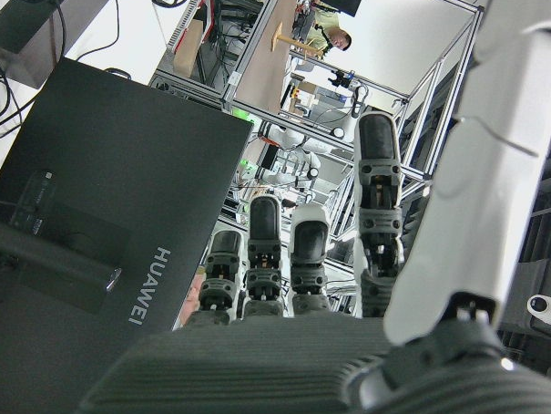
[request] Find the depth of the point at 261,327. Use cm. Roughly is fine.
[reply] About 10 centimeters from the camera.
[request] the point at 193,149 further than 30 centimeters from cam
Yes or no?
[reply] yes
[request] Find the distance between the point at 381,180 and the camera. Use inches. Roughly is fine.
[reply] Around 7 inches.
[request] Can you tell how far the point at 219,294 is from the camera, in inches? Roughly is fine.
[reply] 8 inches from the camera.
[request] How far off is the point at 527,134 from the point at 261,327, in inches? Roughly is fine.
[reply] About 3 inches apart.
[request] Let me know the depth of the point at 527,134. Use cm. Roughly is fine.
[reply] Roughly 8 centimeters.
